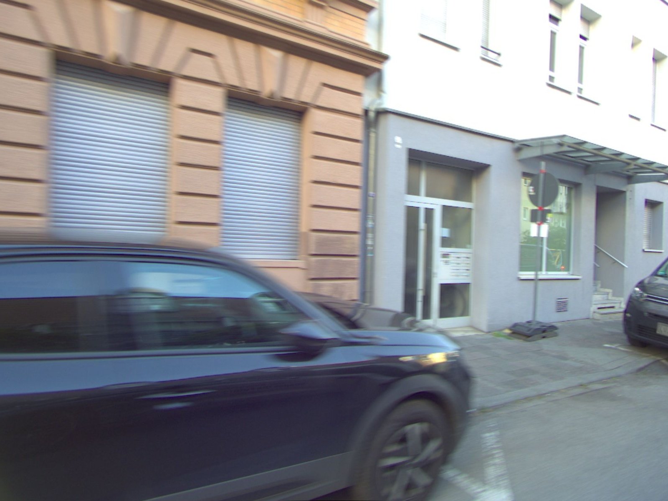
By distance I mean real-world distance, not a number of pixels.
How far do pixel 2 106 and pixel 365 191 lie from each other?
14.9 feet

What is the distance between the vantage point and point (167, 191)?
5.03 metres

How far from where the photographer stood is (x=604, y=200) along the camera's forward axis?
10.3 metres

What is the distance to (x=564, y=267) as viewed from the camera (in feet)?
30.4

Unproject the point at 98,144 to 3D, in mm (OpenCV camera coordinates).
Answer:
(-2715, -1173, 4765)

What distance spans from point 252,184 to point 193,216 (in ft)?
3.37

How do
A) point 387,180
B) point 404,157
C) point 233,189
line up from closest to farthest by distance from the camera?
point 233,189 < point 387,180 < point 404,157

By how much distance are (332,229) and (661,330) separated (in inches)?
199

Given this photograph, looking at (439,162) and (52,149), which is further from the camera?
(439,162)

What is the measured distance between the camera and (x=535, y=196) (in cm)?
727

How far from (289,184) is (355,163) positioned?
1069 mm

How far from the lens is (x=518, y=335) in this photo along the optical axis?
721 centimetres

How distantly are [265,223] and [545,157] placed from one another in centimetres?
610

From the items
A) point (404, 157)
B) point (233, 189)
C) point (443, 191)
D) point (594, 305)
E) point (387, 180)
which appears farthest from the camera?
point (594, 305)

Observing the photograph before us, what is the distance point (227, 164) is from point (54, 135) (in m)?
1.90

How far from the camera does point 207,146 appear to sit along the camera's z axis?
5.08m

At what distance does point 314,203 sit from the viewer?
5.85 metres

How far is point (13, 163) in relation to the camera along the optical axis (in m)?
4.07

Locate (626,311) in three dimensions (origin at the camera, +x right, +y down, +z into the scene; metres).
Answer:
(4.57, 0.91, 6.38)

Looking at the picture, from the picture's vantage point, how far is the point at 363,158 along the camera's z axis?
253 inches

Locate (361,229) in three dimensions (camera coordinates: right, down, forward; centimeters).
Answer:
(44, -32, 653)

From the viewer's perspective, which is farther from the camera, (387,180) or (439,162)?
(439,162)
